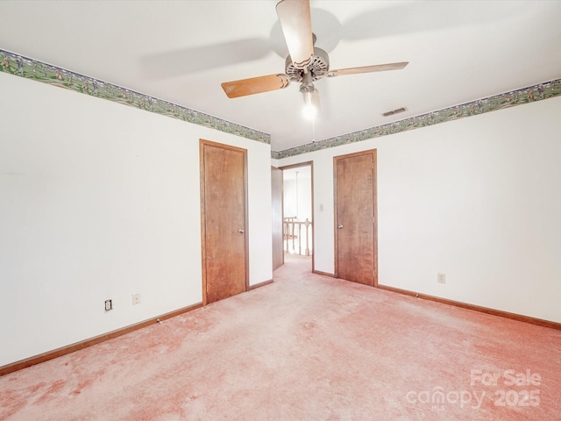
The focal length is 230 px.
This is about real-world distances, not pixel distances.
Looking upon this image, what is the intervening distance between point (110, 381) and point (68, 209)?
4.74ft

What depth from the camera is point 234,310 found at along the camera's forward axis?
2.85 m

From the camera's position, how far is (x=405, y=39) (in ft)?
5.61

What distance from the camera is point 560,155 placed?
2.29 meters

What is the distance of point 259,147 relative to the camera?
370cm

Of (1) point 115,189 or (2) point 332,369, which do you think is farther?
(1) point 115,189

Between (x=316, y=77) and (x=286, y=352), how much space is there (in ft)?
7.33

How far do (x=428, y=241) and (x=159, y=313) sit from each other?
3.47m

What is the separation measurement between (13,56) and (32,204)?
1166 mm

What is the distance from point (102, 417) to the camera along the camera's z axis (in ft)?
4.54

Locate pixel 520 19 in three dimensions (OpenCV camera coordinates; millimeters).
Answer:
(1594, -1268, 1530)

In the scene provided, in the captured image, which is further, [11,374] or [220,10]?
[11,374]

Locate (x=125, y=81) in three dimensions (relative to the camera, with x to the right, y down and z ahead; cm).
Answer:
(-149, -124, 221)

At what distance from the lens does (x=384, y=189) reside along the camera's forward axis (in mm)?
3512

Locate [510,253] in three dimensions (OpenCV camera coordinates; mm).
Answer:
(2539, 469, 2539)

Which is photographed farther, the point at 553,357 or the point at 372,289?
the point at 372,289

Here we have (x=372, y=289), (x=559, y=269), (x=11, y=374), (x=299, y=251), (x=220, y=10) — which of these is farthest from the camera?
(x=299, y=251)

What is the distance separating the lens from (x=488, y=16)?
150 centimetres

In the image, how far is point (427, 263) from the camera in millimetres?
3115

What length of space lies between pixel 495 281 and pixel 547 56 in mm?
2223

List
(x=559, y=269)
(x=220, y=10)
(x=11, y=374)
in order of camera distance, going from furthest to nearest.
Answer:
1. (x=559, y=269)
2. (x=11, y=374)
3. (x=220, y=10)

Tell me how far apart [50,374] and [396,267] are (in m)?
3.86

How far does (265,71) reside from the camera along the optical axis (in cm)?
205
